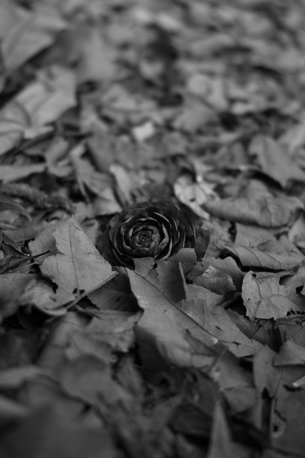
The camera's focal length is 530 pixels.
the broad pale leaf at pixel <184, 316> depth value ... 291 mm
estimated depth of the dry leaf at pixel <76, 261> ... 309 mm
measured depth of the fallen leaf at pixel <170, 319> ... 287 mm
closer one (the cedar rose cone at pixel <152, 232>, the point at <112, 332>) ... the point at <112, 332>
